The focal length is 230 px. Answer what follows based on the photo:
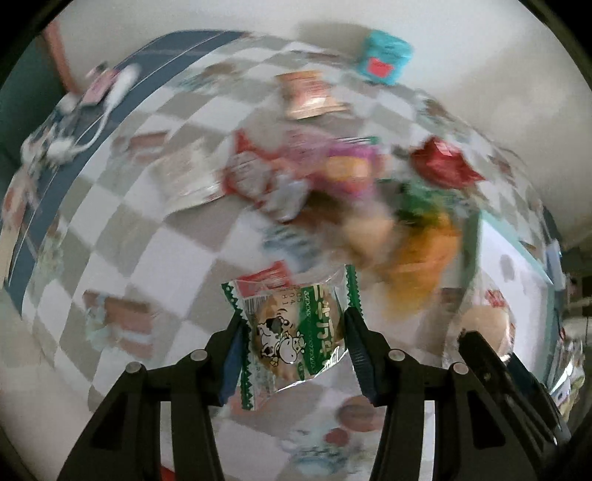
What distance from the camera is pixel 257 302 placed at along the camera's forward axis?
10.3 centimetres

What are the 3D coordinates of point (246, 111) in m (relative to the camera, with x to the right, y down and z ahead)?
(-0.061, -0.178, 0.238)

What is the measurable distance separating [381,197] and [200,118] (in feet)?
0.773

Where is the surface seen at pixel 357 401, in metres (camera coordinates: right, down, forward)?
(0.056, 0.132, 0.168)

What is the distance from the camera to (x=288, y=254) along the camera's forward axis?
0.645 ft

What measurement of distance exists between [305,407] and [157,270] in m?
0.176

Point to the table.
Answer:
(122,237)

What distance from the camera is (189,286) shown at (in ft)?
0.583

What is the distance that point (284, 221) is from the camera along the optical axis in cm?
20.4

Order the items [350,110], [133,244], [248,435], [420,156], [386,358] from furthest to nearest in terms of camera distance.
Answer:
[350,110]
[420,156]
[133,244]
[248,435]
[386,358]

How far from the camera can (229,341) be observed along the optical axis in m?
0.085

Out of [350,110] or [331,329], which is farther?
[350,110]

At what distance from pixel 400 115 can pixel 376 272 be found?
10.17 inches

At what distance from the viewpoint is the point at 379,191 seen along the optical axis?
0.228 meters

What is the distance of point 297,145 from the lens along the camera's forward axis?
18.2cm

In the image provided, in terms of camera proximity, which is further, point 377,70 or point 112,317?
point 377,70

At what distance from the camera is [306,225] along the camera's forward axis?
20.6cm

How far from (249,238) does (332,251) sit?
74 mm
